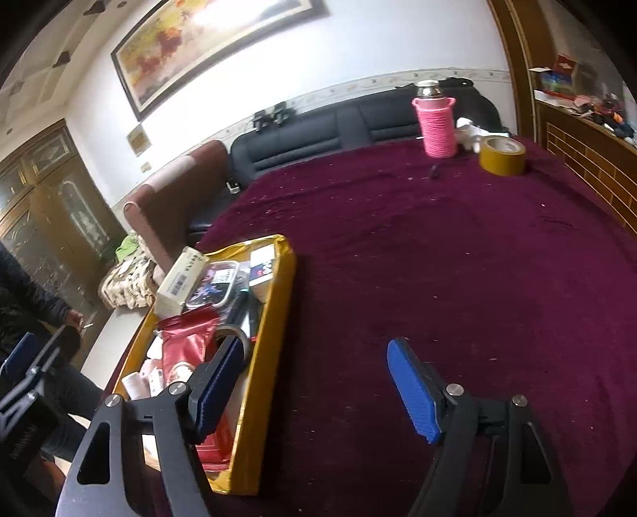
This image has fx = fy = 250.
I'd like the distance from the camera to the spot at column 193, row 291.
Roughly 12.2 in
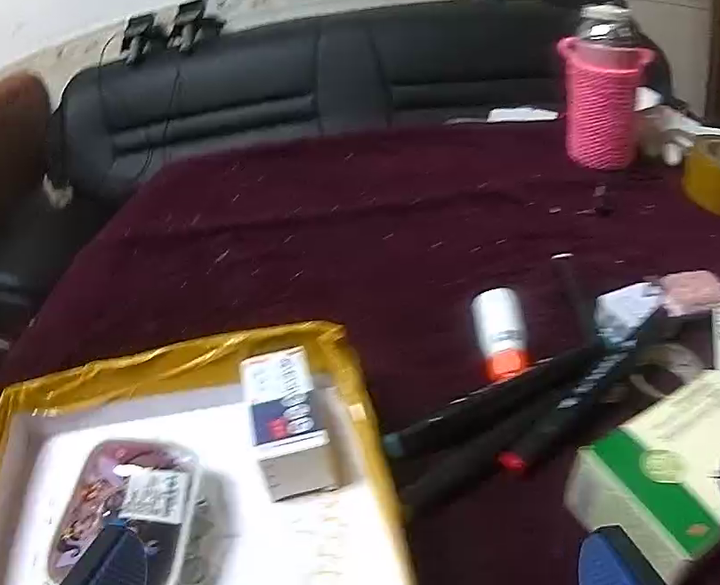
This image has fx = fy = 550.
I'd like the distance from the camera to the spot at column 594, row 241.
Roughly 17.4 in
